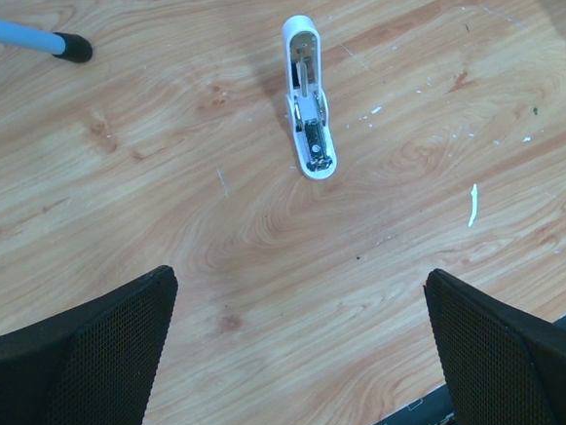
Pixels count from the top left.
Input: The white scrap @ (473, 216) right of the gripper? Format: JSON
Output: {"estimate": true}
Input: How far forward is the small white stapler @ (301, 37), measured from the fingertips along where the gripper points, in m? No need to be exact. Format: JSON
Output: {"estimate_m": 0.17}
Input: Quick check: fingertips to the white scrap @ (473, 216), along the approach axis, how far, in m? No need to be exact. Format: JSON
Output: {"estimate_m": 0.14}
